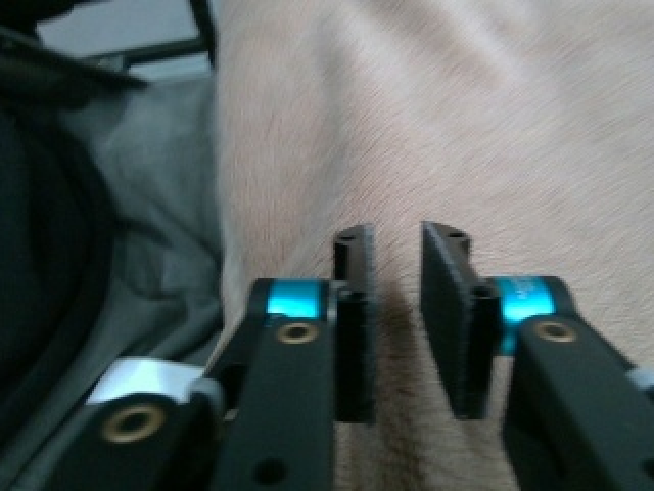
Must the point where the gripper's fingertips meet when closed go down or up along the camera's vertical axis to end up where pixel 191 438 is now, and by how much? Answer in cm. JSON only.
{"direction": "down", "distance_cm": 1.8}

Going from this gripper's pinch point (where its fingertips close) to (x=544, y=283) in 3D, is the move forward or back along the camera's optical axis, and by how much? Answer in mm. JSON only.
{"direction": "back", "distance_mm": 33}

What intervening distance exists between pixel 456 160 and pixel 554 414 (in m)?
0.135

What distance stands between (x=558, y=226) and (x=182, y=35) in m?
1.422

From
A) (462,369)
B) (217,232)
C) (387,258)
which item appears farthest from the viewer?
(217,232)

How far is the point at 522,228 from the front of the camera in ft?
0.513

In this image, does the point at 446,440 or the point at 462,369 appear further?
the point at 446,440

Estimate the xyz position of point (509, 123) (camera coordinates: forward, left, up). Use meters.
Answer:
(0.185, -0.078, 0.052)

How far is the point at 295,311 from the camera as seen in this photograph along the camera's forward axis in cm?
7.9

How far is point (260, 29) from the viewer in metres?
0.213

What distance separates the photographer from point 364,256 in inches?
3.58

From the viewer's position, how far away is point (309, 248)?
0.508 feet

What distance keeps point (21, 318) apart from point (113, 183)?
0.121m

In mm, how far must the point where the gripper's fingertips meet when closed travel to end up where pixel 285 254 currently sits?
59

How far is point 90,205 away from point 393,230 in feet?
0.697

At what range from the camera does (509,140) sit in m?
0.180

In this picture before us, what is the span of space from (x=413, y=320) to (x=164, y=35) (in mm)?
1465

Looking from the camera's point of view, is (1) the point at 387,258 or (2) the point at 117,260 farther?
(2) the point at 117,260

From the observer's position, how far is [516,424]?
69mm

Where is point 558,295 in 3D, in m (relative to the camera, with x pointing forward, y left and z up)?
(0.076, -0.041, -0.009)

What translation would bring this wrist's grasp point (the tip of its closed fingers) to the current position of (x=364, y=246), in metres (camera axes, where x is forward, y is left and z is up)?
(-0.017, 0.007, 0.006)

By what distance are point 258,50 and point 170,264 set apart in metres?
0.159

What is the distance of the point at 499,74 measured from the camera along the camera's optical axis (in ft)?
0.653

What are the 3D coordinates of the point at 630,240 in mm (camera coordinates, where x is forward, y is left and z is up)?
(147, -105, 2)

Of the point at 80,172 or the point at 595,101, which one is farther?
the point at 80,172

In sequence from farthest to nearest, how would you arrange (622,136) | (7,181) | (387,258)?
(7,181) → (622,136) → (387,258)

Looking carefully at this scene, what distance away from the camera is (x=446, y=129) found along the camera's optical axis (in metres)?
0.184
